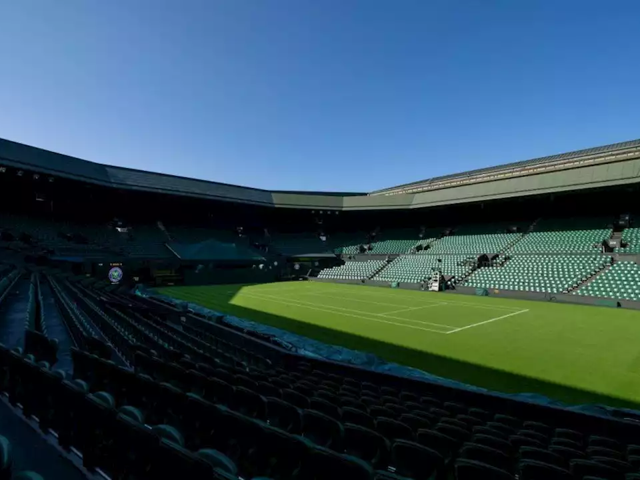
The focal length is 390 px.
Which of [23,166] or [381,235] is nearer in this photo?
[23,166]

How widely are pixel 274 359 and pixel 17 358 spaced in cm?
657

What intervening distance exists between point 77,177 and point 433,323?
32098mm

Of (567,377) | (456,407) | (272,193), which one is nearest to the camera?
(456,407)

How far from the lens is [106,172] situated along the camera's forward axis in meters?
37.2

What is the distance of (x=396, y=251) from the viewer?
45020 millimetres

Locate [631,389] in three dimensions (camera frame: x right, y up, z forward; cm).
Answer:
(747, -359, 885)

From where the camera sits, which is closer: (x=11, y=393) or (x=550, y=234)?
(x=11, y=393)

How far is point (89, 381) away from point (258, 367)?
175 inches

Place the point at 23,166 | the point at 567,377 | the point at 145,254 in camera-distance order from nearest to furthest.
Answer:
the point at 567,377
the point at 23,166
the point at 145,254

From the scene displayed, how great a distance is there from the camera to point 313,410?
4540 mm

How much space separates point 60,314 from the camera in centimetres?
1153

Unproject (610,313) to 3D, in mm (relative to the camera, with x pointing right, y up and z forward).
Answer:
(15477, -3915, 19688)

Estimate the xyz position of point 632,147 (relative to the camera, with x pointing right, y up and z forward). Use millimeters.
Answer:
(32075, 9480, 37804)

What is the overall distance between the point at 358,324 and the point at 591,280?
719 inches

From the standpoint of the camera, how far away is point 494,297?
2811cm

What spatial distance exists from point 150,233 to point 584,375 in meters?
43.1

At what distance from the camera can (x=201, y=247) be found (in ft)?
138

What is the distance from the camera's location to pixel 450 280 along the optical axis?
3222 cm

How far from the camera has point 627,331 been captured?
15.1m

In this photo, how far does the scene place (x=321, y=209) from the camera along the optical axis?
4800 cm

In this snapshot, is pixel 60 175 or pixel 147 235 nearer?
pixel 60 175

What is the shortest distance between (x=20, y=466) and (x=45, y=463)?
189 millimetres
